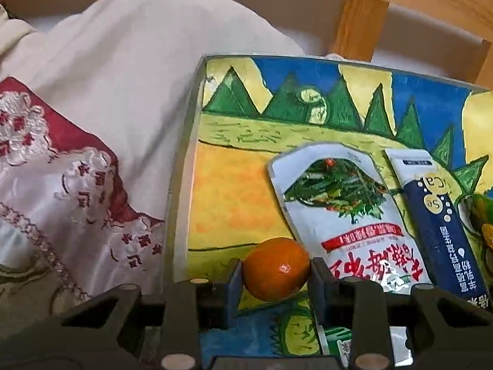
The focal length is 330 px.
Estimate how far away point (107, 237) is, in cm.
19.3
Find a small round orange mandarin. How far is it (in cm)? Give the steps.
Location: (276, 269)
Edge pixels: (258, 244), (293, 294)
Size in pixels = √((293 − 258)² + (294 − 244)²) = 61 px
Real size ≈ 2.7 cm
Distance = focal length × real size / size in pixels = 330 × 2.7 / 61 = 14.6 cm
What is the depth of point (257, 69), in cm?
27.1
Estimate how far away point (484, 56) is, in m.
0.32
